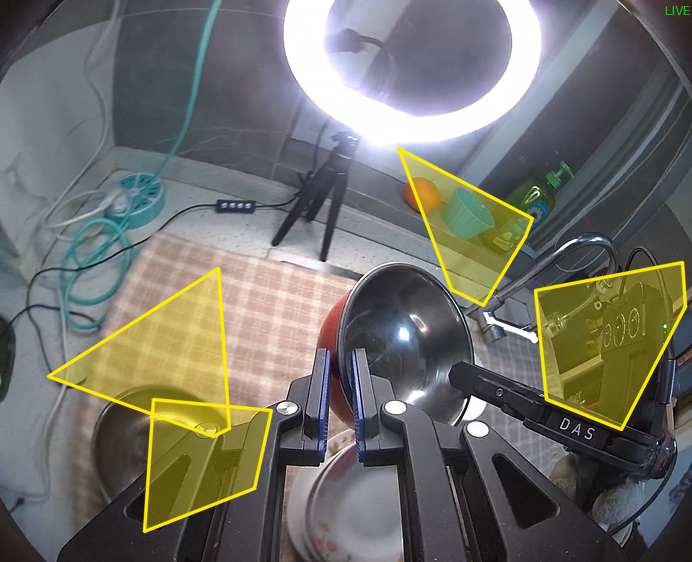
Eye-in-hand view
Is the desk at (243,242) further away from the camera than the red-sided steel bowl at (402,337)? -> yes
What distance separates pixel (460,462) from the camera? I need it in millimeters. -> 64 millimetres
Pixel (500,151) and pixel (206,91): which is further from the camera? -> pixel (500,151)
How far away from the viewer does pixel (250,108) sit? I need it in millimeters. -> 319 millimetres
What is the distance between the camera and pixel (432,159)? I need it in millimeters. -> 519 millimetres
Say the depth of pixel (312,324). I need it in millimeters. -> 337 millimetres
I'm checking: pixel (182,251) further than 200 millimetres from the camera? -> yes
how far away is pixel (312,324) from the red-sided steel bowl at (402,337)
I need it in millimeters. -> 171 millimetres
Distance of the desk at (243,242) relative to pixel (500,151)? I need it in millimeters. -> 559 millimetres
